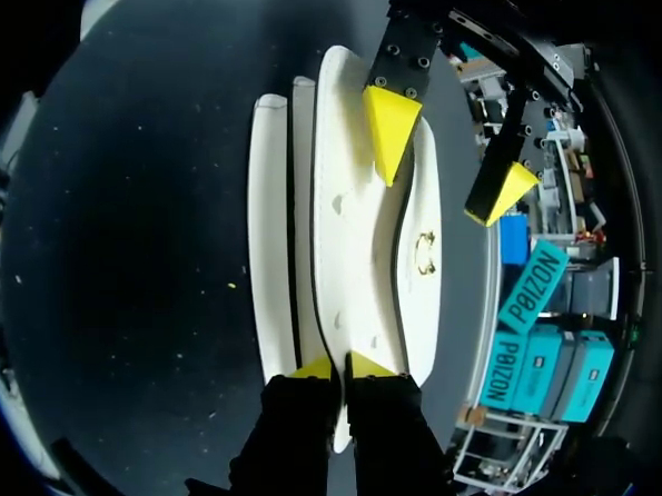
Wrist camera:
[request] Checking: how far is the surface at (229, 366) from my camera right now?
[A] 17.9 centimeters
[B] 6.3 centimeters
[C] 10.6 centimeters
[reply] C
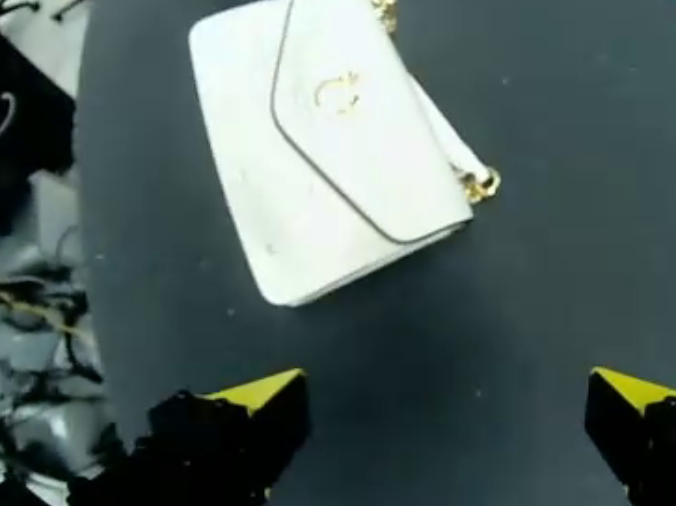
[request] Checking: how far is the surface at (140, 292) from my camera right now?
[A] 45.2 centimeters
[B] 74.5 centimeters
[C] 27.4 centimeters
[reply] C
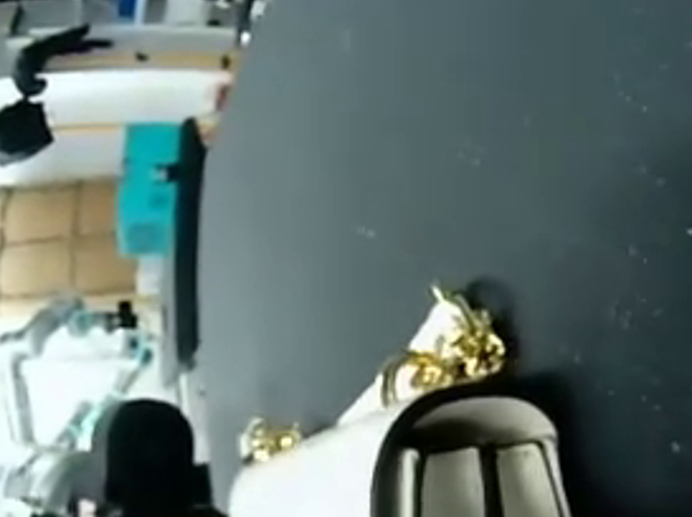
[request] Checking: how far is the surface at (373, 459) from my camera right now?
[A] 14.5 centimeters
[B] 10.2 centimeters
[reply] B
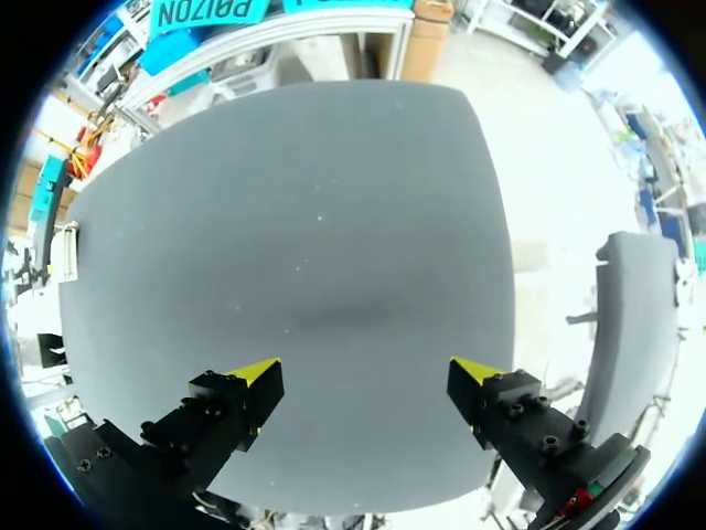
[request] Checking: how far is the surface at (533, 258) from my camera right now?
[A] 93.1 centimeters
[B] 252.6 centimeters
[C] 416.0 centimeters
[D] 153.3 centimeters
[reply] A
